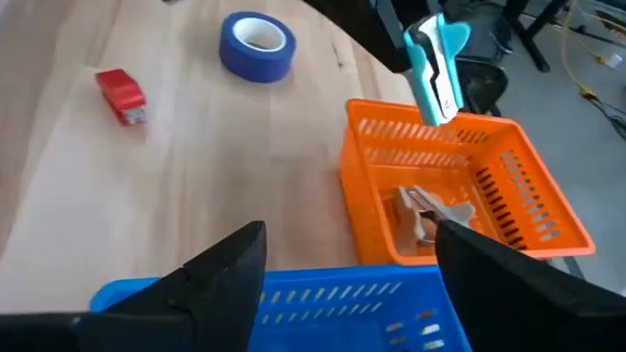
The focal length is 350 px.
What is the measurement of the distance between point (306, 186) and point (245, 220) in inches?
2.01

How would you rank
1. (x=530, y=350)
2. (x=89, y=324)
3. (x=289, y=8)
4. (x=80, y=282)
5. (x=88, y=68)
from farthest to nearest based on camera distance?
1. (x=289, y=8)
2. (x=88, y=68)
3. (x=80, y=282)
4. (x=530, y=350)
5. (x=89, y=324)

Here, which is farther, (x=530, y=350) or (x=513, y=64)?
(x=513, y=64)

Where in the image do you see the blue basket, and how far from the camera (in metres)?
(328,305), 0.178 metres

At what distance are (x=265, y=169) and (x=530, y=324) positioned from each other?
0.20m

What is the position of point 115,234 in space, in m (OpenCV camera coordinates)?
(-0.107, 0.032, 0.193)

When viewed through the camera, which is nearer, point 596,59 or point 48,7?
point 48,7

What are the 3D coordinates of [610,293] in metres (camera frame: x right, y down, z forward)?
(0.054, 0.021, 0.061)

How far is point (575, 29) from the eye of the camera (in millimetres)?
3253

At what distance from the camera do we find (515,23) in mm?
2754

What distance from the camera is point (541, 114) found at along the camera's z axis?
2204 mm

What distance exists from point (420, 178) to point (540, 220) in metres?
0.09

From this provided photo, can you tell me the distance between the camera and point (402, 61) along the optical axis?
177 mm

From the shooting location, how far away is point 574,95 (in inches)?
98.67

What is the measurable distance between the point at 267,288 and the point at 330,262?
79 millimetres

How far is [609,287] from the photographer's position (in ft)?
5.03

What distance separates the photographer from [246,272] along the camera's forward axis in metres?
0.09

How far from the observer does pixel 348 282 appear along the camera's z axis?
0.530ft
